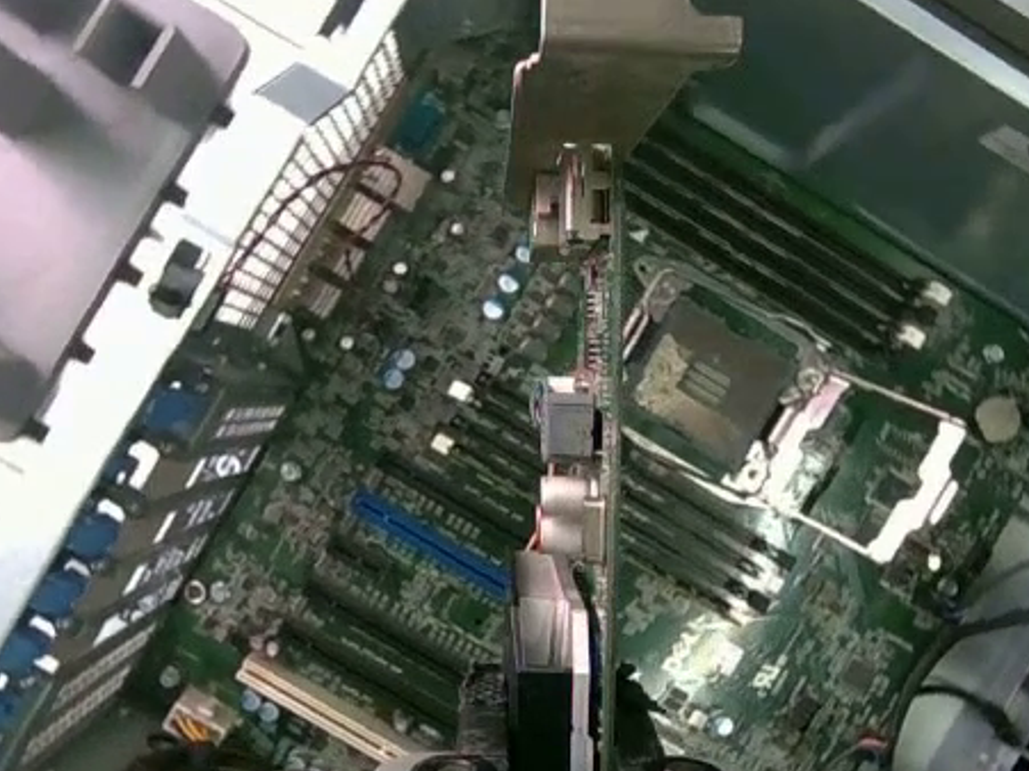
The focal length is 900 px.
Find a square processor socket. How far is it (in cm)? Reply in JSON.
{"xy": [710, 382], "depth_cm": 37.4}
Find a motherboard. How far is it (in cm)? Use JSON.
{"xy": [838, 418], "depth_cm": 37.4}
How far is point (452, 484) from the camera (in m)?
0.37
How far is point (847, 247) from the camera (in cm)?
37.1
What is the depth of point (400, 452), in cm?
37.3
